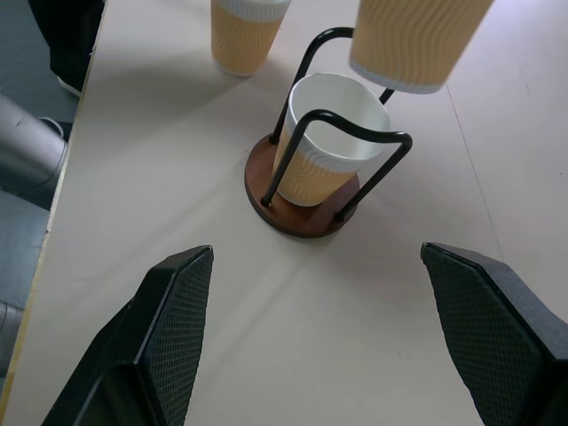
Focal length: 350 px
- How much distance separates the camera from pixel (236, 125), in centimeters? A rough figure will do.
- The camera is 32 centimeters from pixel (236, 125).
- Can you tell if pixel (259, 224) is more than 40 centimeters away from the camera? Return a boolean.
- False
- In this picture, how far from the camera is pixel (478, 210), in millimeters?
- I'd estimate 372 millimeters.
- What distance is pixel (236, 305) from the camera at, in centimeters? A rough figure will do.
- I'd estimate 25 centimeters.
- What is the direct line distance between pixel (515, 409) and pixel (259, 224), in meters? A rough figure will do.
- About 0.23 meters.
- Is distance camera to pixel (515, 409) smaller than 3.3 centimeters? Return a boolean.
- False
